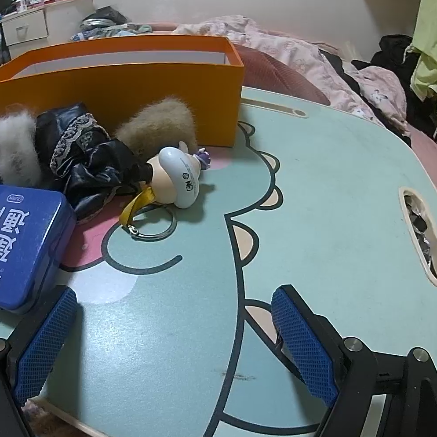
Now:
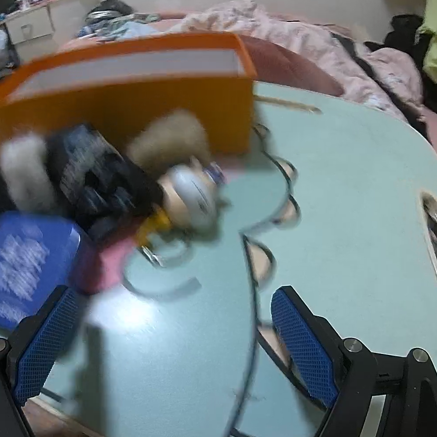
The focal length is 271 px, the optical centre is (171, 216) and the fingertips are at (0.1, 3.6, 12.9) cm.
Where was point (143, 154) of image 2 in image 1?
[132, 136]
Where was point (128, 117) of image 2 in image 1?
[120, 104]
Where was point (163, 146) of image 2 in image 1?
[152, 128]
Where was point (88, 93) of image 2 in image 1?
[82, 77]
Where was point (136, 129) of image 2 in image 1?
[126, 116]
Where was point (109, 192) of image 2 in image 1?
[97, 168]
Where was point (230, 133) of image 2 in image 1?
[218, 124]
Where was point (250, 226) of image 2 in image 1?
[236, 211]
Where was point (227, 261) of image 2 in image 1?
[212, 241]
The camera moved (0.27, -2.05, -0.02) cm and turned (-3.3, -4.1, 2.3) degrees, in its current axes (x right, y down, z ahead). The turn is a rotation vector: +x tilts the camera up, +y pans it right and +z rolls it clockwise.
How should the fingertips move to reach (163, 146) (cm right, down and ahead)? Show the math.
In image 1: (152, 128)
Lens distortion: small
Without the rotation = (152, 128) rotated by (3.3, 4.1, -2.3) degrees = (167, 111)
Parallax in y = 111 − 146 = -35 px
Pixels from centre = 111 − 216 = -105 px
Depth = (focal length × move down − pixels from centre × move ahead) ÷ parallax = (271 × (-2.05) − (-105) × (-0.02)) ÷ (-35) = (-555.55 − 2.1) ÷ (-35) = -557.65 ÷ (-35) = 15.9 cm
Right of the camera = (x − centre x) × depth ÷ focal length = (163 − 171) × 15.9 ÷ 271 = -0.5 cm
Down from the camera = (y − centre y) × depth ÷ focal length = (146 − 216) × 15.9 ÷ 271 = -4.1 cm
Offset = (right, down, depth) − fingertips = (-0.5, -4.1, 15.9) − (0.1, 3.6, 12.9) = (-0.6, -7.7, 3.0) cm
Between the fingers? no
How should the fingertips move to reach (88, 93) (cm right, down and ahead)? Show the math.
In image 1: (82, 77)
Lens distortion: too large to triangulate
Depth ≈ 16.2 cm
Right of the camera ≈ -5.6 cm
Down from the camera ≈ -8.3 cm
Offset = (right, down, depth) − fingertips = (-5.6, -8.3, 16.2) − (0.1, 3.6, 12.9) = (-5.7, -11.9, 3.3) cm
Between the fingers? no
